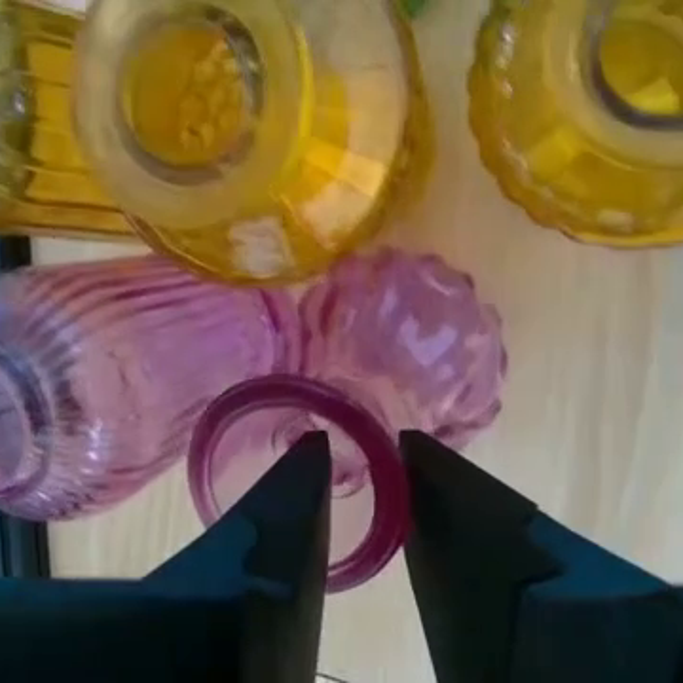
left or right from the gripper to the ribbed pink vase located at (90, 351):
left
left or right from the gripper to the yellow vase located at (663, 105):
right
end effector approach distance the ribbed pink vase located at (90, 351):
2.7 centimetres
